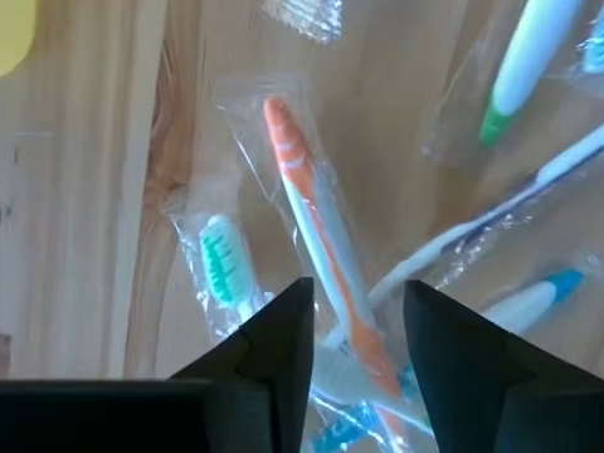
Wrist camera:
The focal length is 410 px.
[INFO] the toothbrush at pixel 536,42 depth value: 13.0 cm
[INFO] fingertip-to-toothbrush at pixel 536,42 lateral offset: right 5.9 cm
[INFO] vertical gripper jog to the toothbrush at pixel 536,42 in wrist frame: up 6.8 cm
